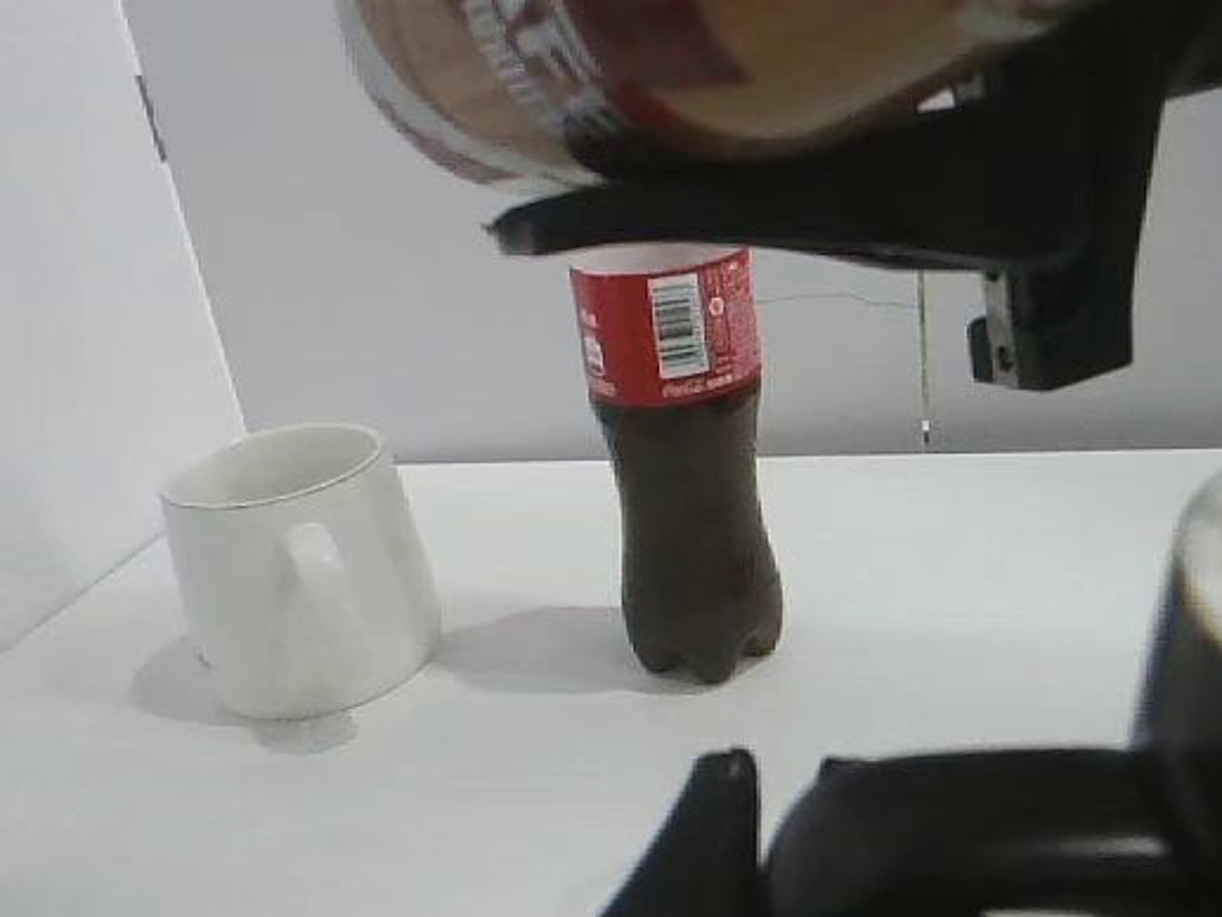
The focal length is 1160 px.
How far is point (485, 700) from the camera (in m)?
0.438
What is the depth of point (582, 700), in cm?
43.2
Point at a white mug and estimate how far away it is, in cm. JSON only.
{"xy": [301, 568], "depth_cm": 41.5}
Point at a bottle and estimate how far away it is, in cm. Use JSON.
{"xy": [665, 308], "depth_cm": 37.2}
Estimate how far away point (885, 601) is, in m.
0.479
